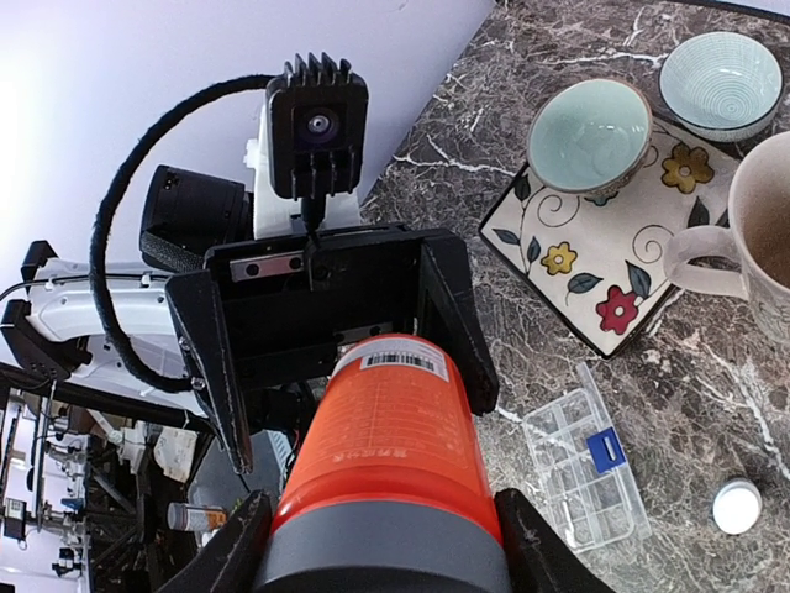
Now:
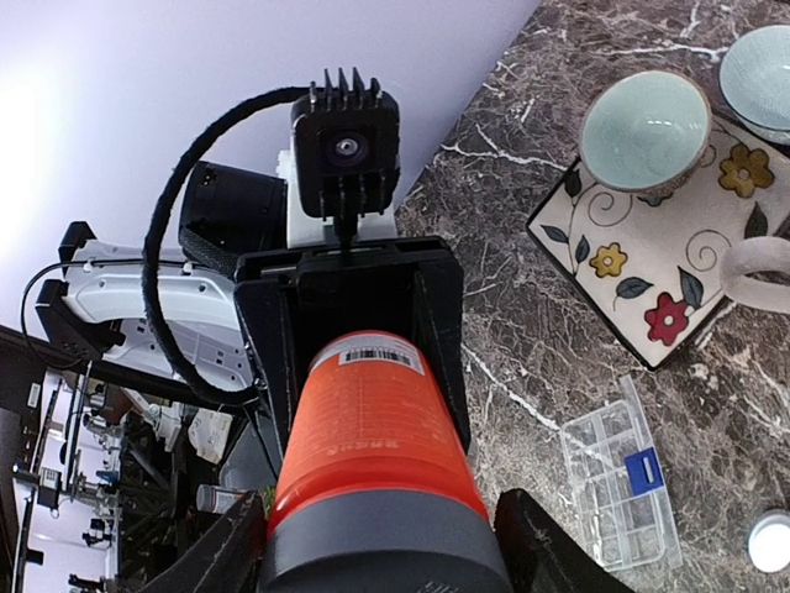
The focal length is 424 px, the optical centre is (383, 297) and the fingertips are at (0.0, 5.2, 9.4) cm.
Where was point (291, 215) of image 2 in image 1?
[259, 205]
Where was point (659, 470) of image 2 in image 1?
[621, 448]
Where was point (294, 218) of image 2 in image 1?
[261, 207]
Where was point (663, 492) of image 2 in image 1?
[626, 470]
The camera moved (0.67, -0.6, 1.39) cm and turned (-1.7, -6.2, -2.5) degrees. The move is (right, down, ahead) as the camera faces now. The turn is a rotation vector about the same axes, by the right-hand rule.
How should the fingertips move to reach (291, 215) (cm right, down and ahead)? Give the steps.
In image 1: (259, 205)
Lens distortion: too large to triangulate
Depth ≈ 18.9 cm
Right of the camera ≈ -4.2 cm
Down from the camera ≈ -3.8 cm
Offset = (right, down, depth) - fingertips = (-4.2, -3.8, 18.9) - (0.0, 5.2, 9.4) = (-4.2, -9.0, 9.5) cm
Between the fingers? no
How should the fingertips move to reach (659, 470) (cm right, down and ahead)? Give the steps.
In image 1: (621, 448)
Lens distortion: too large to triangulate
Depth ≈ 19.4 cm
Right of the camera ≈ 15.9 cm
Down from the camera ≈ 9.9 cm
Offset = (right, down, depth) - fingertips = (15.9, 9.9, 19.4) - (0.0, 5.2, 9.4) = (15.9, 4.7, 10.0) cm
Between the fingers? no
